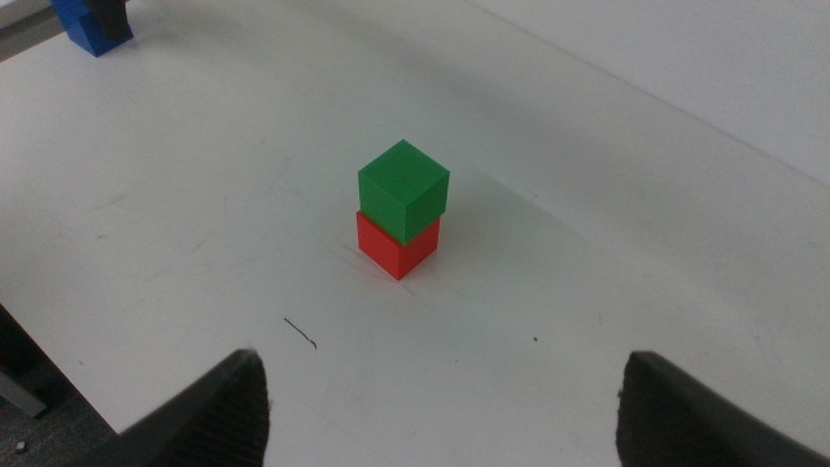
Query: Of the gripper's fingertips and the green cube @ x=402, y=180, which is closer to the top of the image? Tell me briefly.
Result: The green cube @ x=402, y=180 is nearer the top of the image than the gripper's fingertips.
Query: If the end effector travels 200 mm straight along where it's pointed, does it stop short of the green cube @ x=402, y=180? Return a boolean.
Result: true
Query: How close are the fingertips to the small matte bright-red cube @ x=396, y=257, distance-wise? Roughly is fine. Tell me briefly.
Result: Approximately 366 mm.
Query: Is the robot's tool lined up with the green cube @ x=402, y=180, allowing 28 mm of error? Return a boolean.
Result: false
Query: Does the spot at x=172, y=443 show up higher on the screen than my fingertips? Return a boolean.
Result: False.
